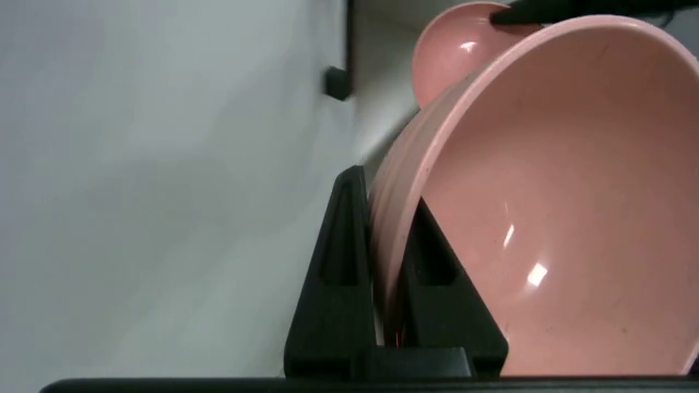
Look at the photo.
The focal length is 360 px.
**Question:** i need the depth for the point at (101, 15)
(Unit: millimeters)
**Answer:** Around 137mm.

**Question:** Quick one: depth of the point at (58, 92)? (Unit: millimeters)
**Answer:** Approximately 138mm.

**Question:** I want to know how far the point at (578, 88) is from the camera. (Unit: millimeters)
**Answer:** 125mm or so.

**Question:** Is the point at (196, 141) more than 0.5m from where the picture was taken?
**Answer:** No.

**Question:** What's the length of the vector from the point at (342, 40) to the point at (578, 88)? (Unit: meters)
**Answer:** Just about 0.193m.

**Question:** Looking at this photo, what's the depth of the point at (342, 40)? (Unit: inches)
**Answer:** About 10.8in.

